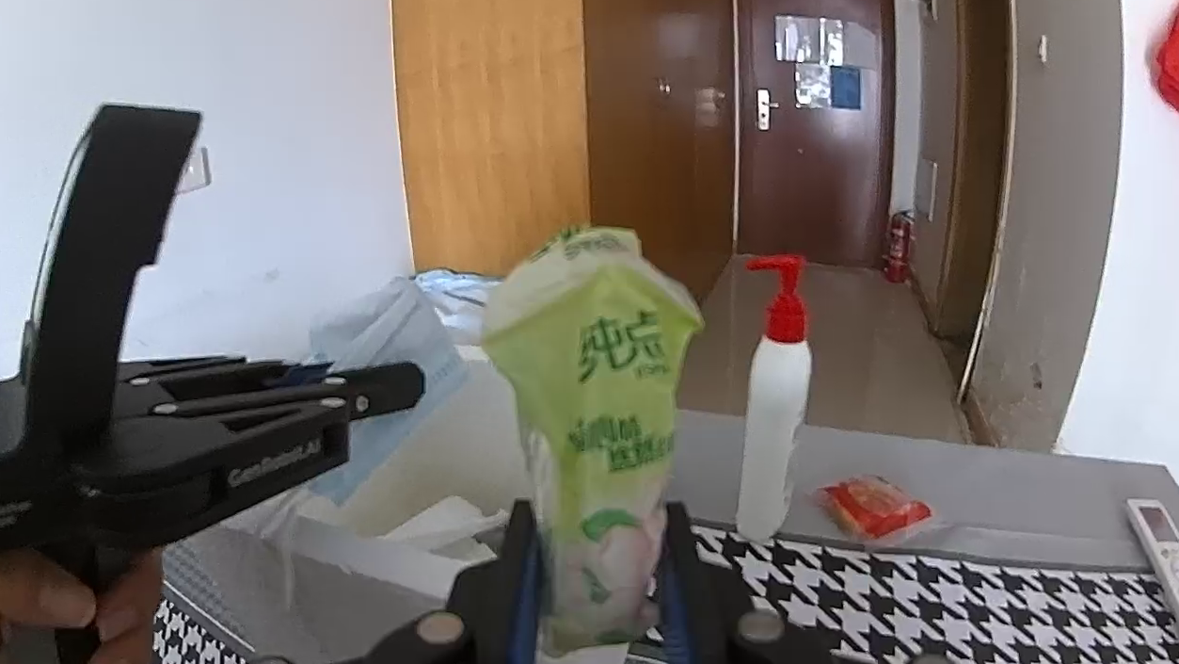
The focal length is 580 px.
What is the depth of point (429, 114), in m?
1.453
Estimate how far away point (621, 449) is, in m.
0.096
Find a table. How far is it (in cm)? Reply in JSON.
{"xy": [927, 616], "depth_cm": 30.8}
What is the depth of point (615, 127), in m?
1.501
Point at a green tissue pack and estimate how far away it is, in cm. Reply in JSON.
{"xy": [607, 428], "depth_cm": 9.6}
